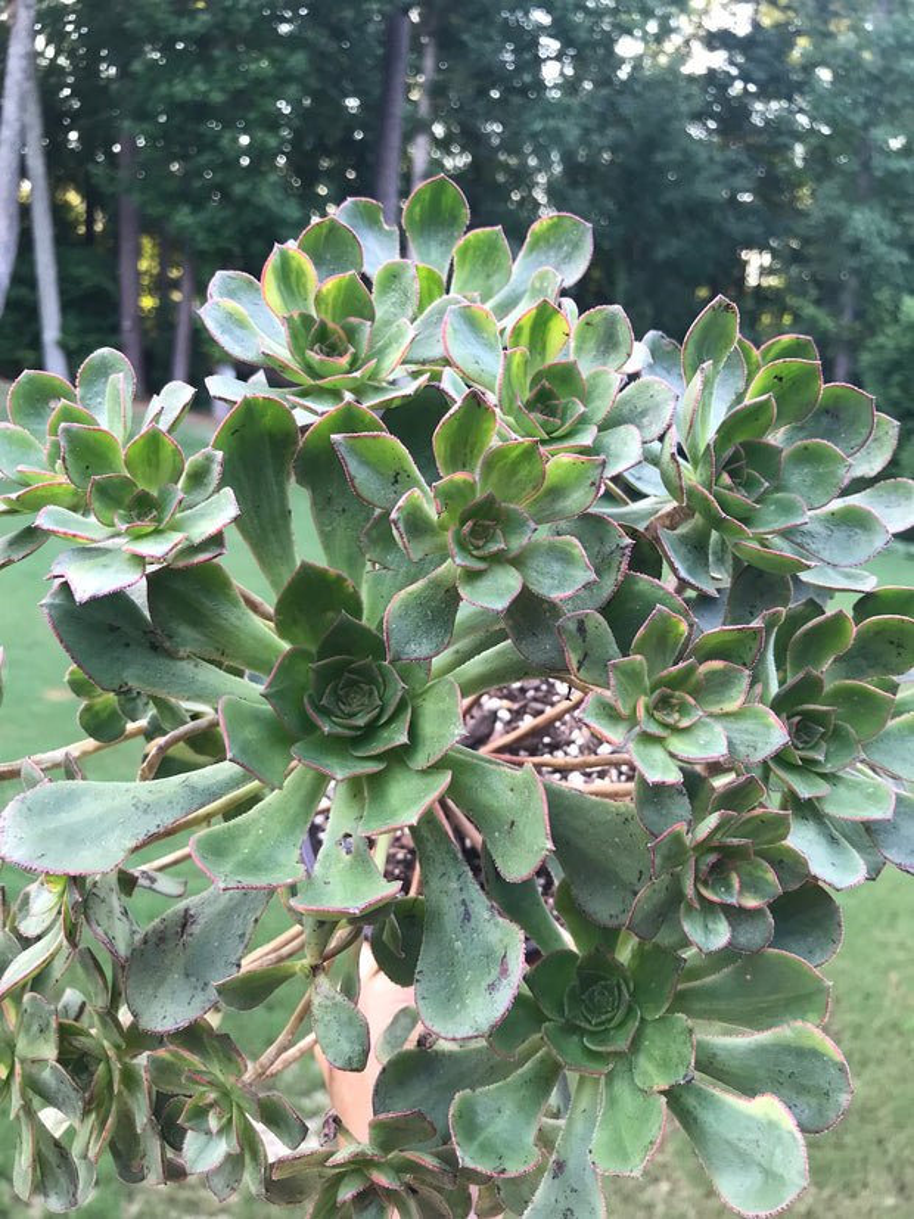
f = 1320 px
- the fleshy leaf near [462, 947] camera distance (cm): 35.9
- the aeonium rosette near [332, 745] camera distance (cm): 36.2
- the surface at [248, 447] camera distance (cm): 37.3
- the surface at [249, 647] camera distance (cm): 38.4
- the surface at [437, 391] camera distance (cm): 39.8
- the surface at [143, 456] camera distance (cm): 36.1
